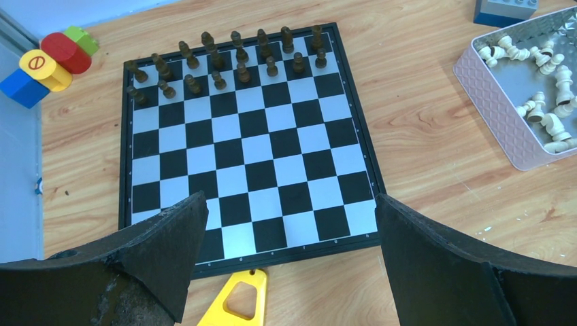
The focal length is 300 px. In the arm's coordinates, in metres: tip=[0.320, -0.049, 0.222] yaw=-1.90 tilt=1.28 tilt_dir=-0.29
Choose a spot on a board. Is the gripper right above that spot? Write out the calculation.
Board: at (261, 142)
Where the gripper would land: (308, 246)
Error right in the picture: about -0.057 m
Error up in the picture: about 0.124 m
Picture right, in the arm's axes = (cos(yaw), sin(yaw)) = (cos(-1.90), sin(-1.90)) = (-0.323, -0.946)
Picture up, in the arm's axes = (-sin(yaw), cos(yaw)) = (0.946, -0.323)
Move = error right * picture right + error up * picture up = -0.057 * (-0.323, -0.946) + 0.124 * (0.946, -0.323) = (0.136, 0.014) m
Goal = tip + move = (0.320, -0.049) + (0.136, 0.014) = (0.456, -0.035) m
Distance to move = sqrt(0.136^2 + 0.014^2) = 0.137 m
Lined up (within 0.02 m)? 0.137 >= 0.02, so no
